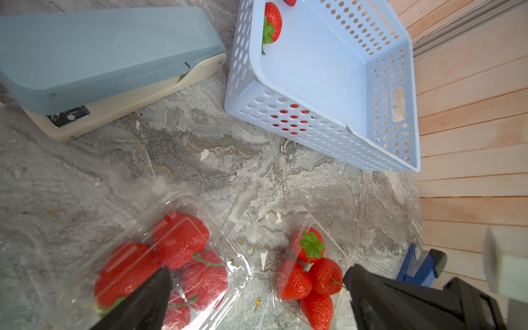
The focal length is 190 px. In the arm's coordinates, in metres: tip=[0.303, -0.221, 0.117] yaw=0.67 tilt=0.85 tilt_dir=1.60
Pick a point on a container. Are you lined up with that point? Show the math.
Container: pixel (329, 90)
Spot straight below the gripper: (211, 247)
Gap right in the image ≈ 0.207 m
Gap up in the image ≈ 0.215 m
Image right, in the arm's axes = (cos(yaw), sin(yaw)) = (cos(0.67), sin(0.67)) = (0.784, 0.621)
Image up, in the arm's axes = (-sin(yaw), cos(yaw)) = (-0.621, 0.784)
Move = gap right * image right + gap up * image up = 0.207 * (0.784, 0.621) + 0.215 * (-0.621, 0.784) = (0.029, 0.297) m
New position = tip + move = (0.303, -0.221) + (0.029, 0.297) = (0.332, 0.076) m
Length of the move = sqrt(0.029^2 + 0.297^2) = 0.298 m
Lined up (within 0.02 m)? 0.298 >= 0.02, so no
